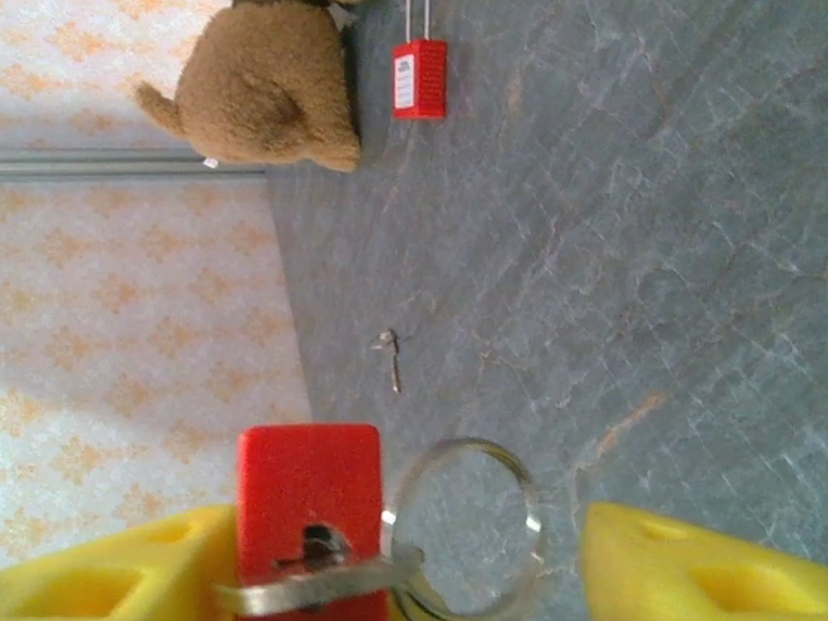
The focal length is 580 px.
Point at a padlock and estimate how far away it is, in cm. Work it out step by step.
Pixel: (420, 60)
Endpoints: (399, 45), (446, 45)
Size in the image = 446 - 399 = 47 px
Real size ≈ 3.0 cm
Depth = focal length * real size / size in the image = 580 * 3.0 / 47 = 37.0 cm
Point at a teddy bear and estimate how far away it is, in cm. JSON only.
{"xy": [261, 97], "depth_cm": 45.0}
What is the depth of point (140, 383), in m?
0.761
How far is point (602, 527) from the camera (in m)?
0.085
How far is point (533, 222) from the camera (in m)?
0.300
